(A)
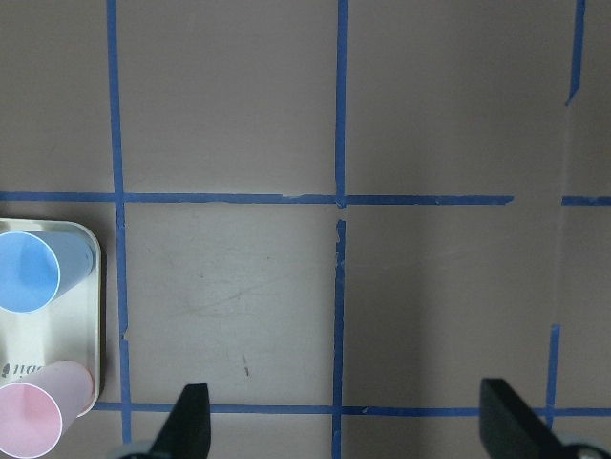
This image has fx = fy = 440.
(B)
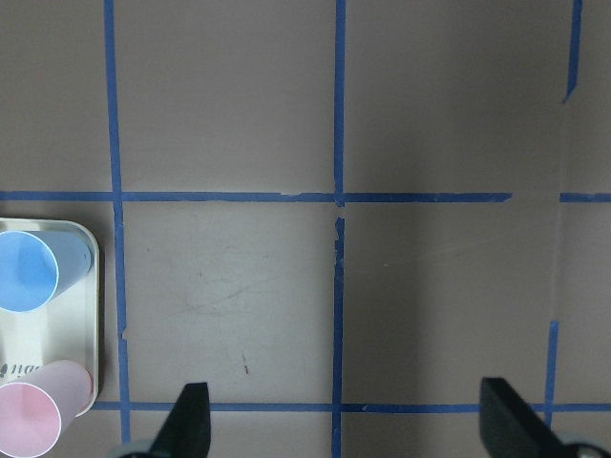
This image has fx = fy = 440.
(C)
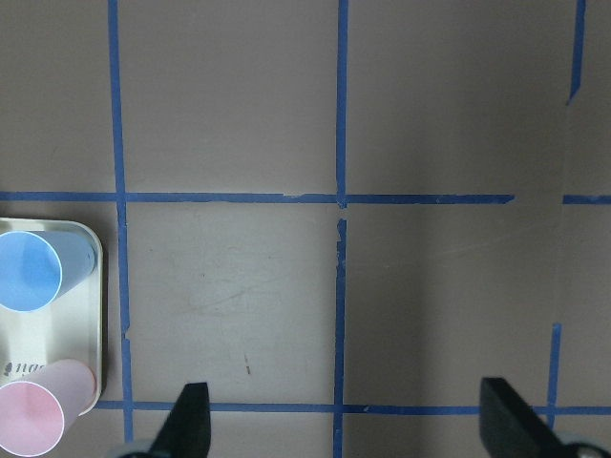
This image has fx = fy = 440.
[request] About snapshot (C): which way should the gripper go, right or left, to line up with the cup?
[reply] Left.
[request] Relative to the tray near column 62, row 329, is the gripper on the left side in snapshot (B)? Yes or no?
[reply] No.
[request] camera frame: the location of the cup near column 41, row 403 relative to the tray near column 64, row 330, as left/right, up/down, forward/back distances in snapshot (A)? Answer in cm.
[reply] Left by 0.4 cm, then down by 6.9 cm, then back by 3.7 cm.
